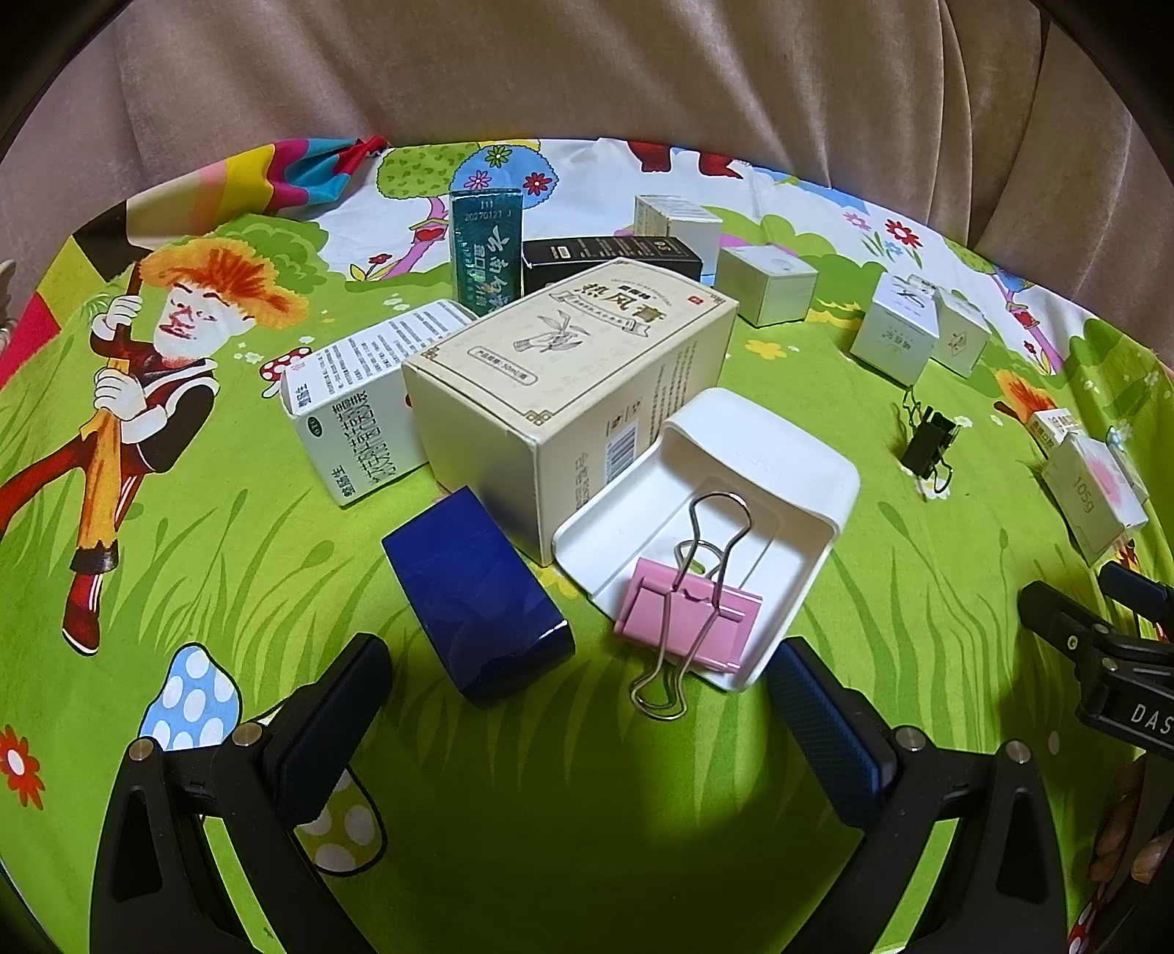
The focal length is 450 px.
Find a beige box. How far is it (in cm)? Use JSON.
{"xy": [573, 368], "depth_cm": 10.6}
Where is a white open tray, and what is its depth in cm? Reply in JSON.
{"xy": [764, 470], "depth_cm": 12.2}
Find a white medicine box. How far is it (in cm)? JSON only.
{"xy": [360, 404], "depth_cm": 12.2}
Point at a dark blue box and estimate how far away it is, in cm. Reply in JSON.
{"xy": [478, 595], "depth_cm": 9.9}
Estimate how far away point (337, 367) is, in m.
0.126
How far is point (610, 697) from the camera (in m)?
0.108
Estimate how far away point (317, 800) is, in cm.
6.3
